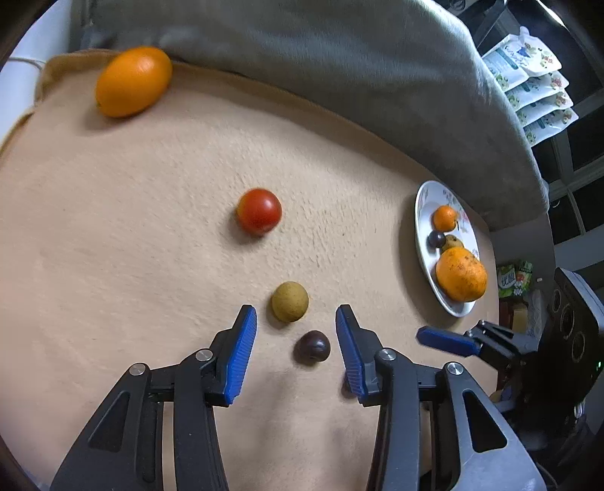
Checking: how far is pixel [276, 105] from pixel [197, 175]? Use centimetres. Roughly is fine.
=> Best guess: 12 centimetres.
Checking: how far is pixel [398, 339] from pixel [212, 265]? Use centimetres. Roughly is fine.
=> Best guess: 19 centimetres.
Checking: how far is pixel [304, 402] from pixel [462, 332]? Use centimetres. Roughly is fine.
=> Best guess: 26 centimetres.
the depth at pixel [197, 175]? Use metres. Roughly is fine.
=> Roughly 0.16 metres.
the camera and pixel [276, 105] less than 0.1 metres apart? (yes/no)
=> no
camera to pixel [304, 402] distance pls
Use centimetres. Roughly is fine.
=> About 15 centimetres from the camera.
